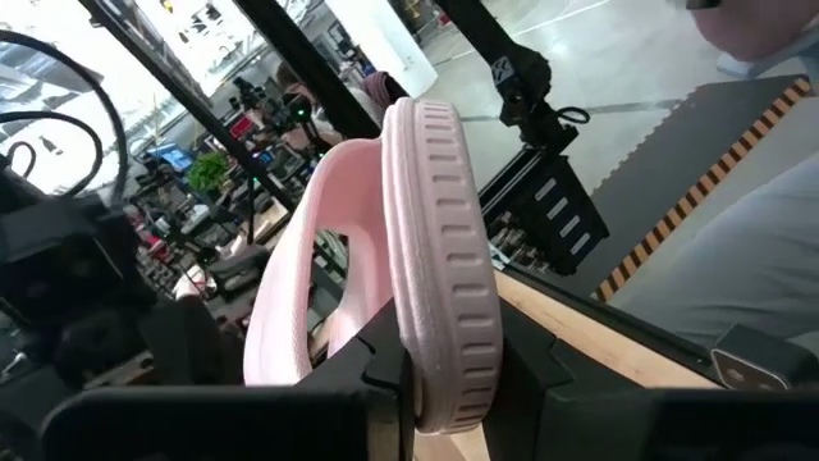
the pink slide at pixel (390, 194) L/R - Left
